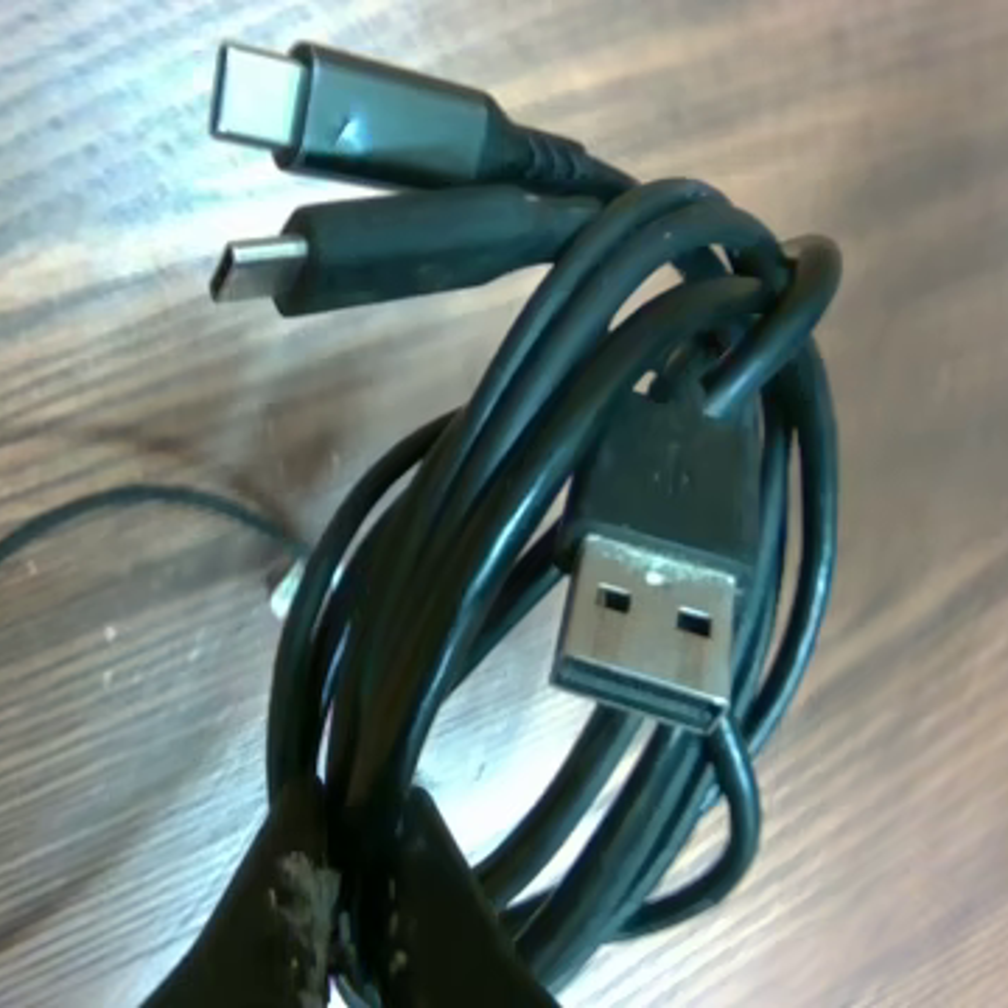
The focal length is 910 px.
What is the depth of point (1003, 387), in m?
0.25
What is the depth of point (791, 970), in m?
0.27
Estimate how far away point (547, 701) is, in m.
0.23
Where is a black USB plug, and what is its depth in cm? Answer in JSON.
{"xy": [662, 508], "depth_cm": 9.1}
